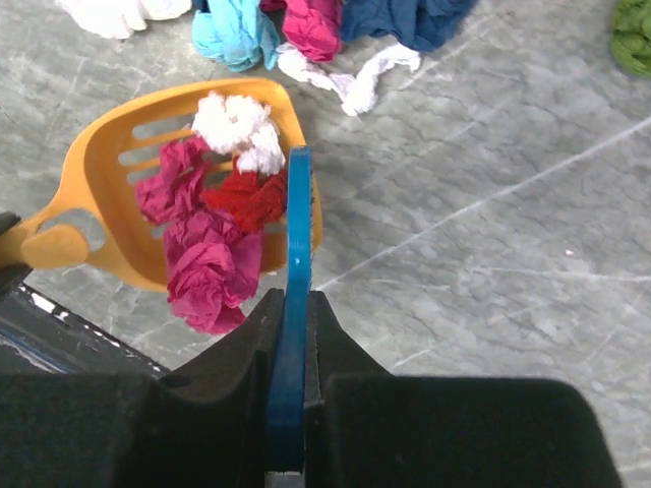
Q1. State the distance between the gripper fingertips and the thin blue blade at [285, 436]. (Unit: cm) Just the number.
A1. 6.6

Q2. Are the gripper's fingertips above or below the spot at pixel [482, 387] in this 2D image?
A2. above

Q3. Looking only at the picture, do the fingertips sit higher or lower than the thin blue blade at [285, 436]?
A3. higher

